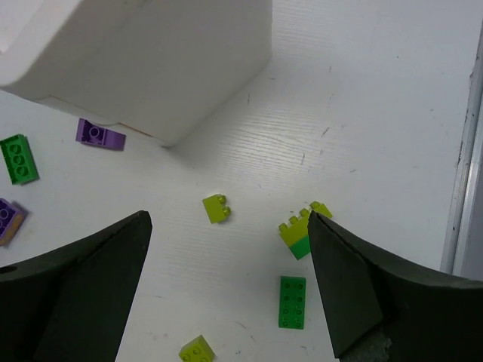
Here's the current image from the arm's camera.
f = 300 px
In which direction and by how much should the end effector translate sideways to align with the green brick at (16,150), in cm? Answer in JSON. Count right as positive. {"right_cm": -30}
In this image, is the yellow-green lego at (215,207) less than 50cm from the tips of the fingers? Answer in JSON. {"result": true}
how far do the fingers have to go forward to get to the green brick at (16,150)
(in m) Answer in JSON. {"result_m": 0.20}
